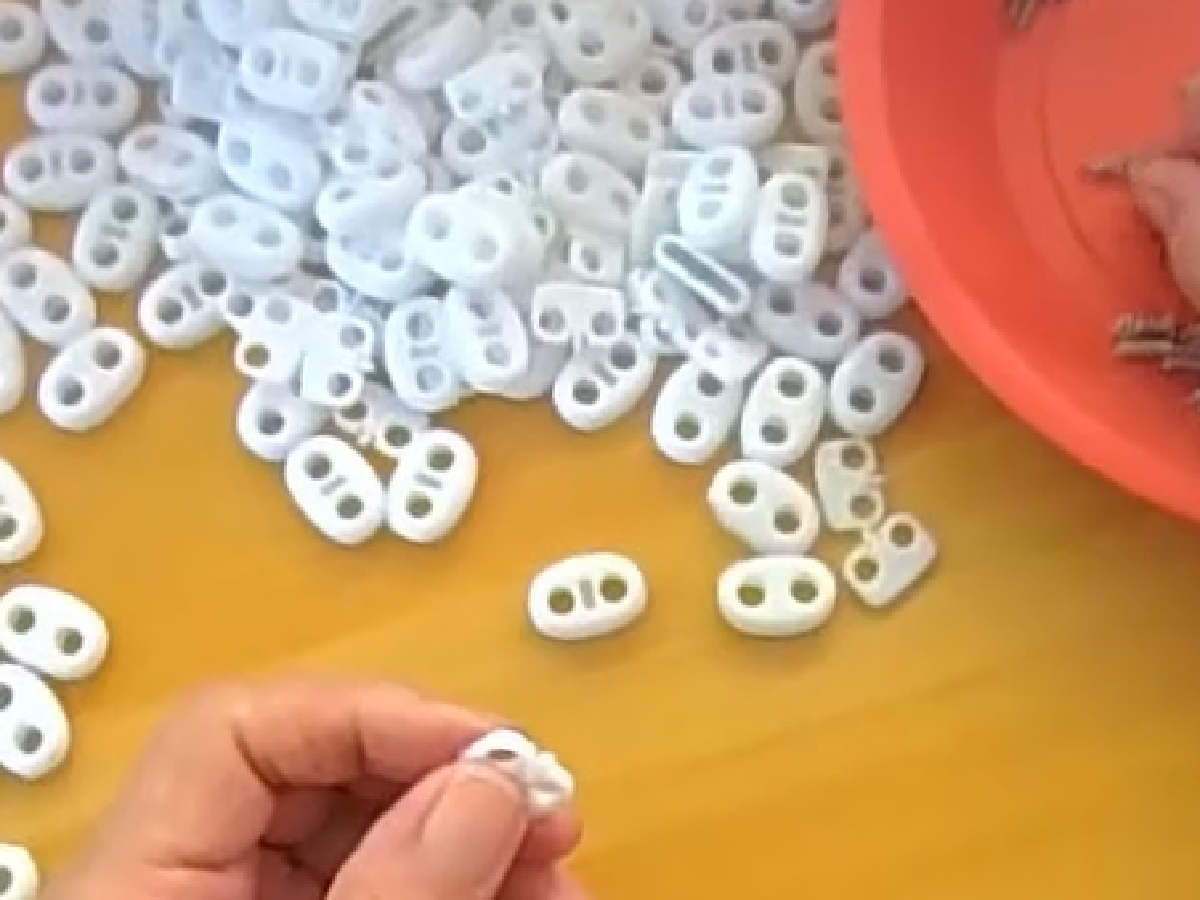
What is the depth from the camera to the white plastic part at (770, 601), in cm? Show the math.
Edges: (716, 597), (838, 597)
Physical size across the line of sight: about 2.4 cm
Apparent size = 838 - 716 = 122 px
Focal length: about 1720 px
Depth = focal length * physical size / apparent size = 1720 * 2.4 / 122 = 33.8 cm
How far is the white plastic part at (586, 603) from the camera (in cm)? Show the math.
Edges: (526, 597), (648, 597)
Physical size across the line of sight: about 2.4 cm
Apparent size = 648 - 526 = 122 px
Depth = focal length * physical size / apparent size = 1720 * 2.4 / 122 = 33.8 cm
